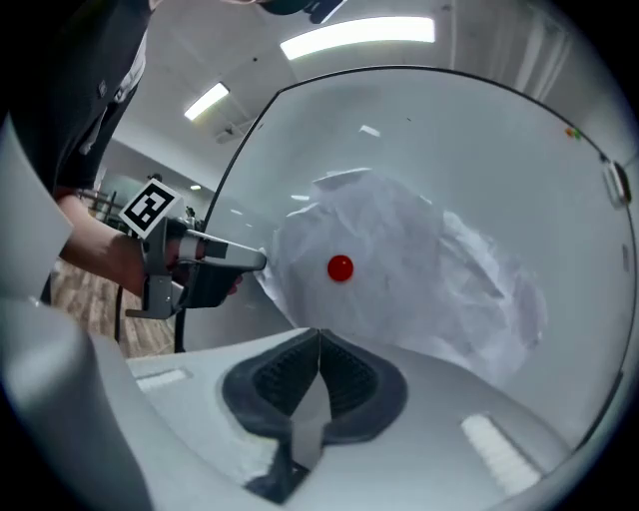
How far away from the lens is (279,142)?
283 millimetres

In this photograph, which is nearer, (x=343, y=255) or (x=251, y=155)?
(x=343, y=255)

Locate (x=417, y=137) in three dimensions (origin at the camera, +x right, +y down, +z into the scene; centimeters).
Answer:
(14.6, -17.5, 16.8)

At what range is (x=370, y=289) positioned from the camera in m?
0.157

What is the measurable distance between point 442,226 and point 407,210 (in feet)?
0.129

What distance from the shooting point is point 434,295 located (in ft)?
0.389

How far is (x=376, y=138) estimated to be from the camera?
19.3 centimetres

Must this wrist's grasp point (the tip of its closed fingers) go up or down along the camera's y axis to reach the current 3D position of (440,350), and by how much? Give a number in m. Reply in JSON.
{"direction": "down", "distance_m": 0.033}

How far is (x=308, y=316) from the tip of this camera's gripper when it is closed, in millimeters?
78

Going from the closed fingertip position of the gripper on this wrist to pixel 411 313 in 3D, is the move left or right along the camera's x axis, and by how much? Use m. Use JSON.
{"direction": "right", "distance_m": 0.097}

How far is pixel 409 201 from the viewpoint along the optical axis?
5.68 inches

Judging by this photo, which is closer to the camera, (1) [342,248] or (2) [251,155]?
(1) [342,248]

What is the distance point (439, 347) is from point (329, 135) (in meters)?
0.337

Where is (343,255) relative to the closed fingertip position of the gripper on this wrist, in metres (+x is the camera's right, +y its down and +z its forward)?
(0.035, -0.052, 0.071)

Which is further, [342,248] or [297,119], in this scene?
[297,119]

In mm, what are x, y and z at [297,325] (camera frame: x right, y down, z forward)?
(-30, 92, 184)

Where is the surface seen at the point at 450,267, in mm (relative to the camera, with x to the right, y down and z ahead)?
(119, 12, 112)

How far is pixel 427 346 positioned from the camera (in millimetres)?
110

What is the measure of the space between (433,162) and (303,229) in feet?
0.665

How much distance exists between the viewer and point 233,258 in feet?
0.552

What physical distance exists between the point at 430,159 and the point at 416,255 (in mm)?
142

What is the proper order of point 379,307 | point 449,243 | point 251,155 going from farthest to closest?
point 251,155 → point 379,307 → point 449,243

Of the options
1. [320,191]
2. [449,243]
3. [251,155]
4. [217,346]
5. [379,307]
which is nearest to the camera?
[449,243]

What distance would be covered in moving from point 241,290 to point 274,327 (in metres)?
0.090

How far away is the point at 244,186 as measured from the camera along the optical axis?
0.296m

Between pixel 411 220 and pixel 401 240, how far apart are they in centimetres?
2.4

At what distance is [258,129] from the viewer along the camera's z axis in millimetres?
343
